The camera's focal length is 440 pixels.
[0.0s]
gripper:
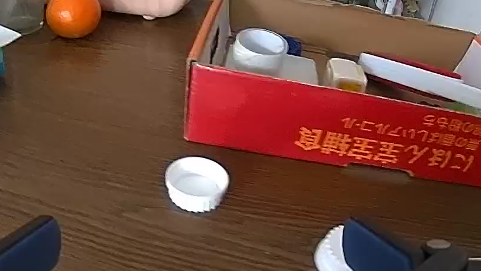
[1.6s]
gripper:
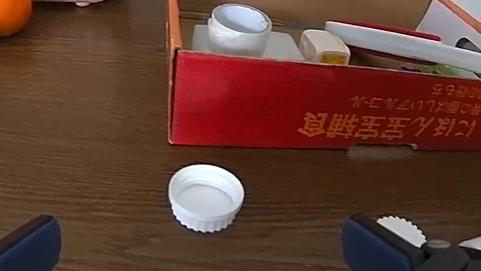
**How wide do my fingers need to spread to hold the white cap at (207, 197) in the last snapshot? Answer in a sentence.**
Edge to edge, the white cap at (207, 197) in the last snapshot spans 4.3 cm.

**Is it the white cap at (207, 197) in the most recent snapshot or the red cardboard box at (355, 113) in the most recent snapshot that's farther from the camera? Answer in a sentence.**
Between the red cardboard box at (355, 113) in the most recent snapshot and the white cap at (207, 197) in the most recent snapshot, the one that lies farther from the camera is the red cardboard box.

